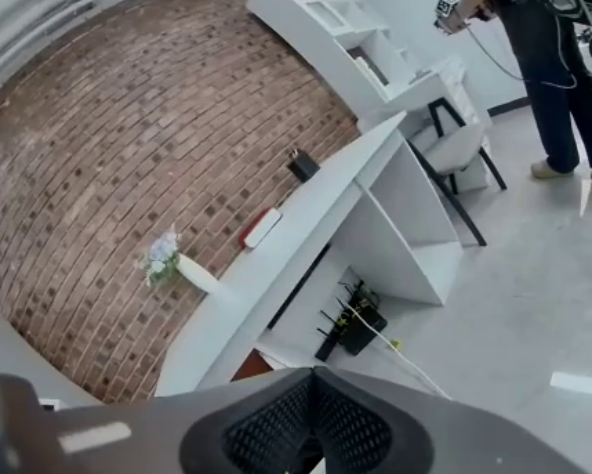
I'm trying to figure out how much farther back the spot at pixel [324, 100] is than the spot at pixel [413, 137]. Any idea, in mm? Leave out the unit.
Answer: 200
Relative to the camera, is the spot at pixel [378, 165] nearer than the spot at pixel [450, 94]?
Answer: Yes.
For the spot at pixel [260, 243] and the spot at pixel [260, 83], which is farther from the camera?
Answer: spot at pixel [260, 83]
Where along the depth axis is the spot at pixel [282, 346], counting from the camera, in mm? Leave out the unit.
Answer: 684
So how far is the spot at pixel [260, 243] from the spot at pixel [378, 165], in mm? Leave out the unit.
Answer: 488
